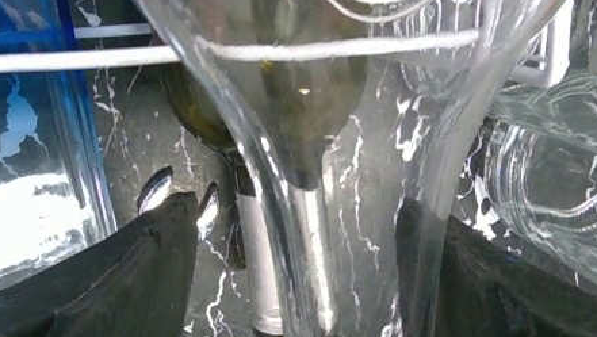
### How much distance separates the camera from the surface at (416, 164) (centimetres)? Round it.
10 cm

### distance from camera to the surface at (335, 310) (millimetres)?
105 mm

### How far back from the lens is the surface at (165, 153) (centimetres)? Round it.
26 cm

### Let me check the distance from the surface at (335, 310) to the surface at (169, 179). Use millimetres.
168 mm

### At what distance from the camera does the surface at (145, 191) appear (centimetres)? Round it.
26 cm

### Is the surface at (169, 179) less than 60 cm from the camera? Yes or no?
yes

